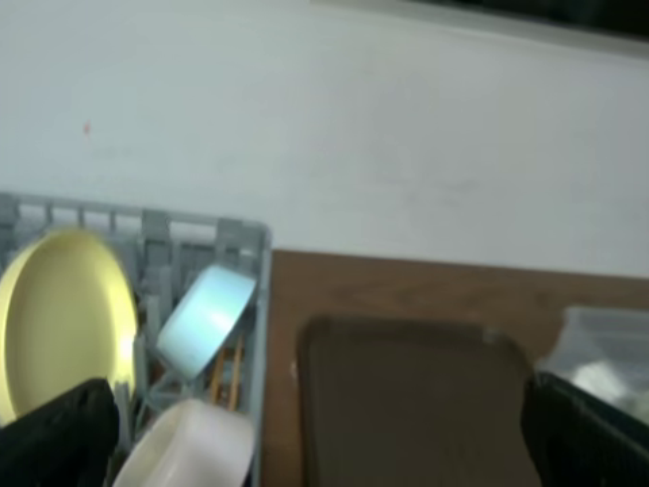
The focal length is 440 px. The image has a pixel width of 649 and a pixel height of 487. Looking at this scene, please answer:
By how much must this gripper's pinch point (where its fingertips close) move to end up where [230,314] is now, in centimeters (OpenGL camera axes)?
(-8.2, -3.0, -30.1)

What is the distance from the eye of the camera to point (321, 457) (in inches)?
16.30

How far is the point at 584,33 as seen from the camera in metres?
0.579

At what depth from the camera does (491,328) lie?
60.3cm

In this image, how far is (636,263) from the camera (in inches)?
31.82

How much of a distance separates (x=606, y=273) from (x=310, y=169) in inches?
23.19

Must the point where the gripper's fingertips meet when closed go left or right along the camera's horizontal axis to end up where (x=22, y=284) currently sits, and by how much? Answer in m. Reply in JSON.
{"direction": "left", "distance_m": 0.205}

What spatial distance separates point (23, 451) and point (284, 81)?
1.824 feet

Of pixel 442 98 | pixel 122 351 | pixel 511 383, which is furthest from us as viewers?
pixel 442 98

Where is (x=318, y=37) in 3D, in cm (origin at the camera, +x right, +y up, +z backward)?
(-0.8, 25.5, -54.1)

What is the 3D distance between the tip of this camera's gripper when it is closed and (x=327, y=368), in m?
0.426

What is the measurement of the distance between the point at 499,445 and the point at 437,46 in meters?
0.476

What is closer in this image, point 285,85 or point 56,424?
point 56,424

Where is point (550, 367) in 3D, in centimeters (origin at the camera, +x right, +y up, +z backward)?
(28.4, -15.5, -55.5)

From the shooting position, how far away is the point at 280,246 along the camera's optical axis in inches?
27.89

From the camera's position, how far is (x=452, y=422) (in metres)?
0.475

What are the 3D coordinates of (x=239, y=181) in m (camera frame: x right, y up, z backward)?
(-0.124, 0.090, -0.639)

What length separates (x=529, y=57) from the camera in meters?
0.581

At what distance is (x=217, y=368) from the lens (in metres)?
0.465

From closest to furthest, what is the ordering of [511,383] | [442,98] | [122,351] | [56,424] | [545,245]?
[56,424] → [122,351] → [511,383] → [442,98] → [545,245]

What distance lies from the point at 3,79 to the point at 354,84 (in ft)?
1.444

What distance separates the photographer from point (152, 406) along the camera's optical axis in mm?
415

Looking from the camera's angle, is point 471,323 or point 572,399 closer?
point 572,399

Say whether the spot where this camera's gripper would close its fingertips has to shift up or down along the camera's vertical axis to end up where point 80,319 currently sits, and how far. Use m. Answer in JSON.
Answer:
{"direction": "down", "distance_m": 0.033}

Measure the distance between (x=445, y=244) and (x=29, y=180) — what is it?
64.0 centimetres

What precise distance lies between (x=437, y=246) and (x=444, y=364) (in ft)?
0.806
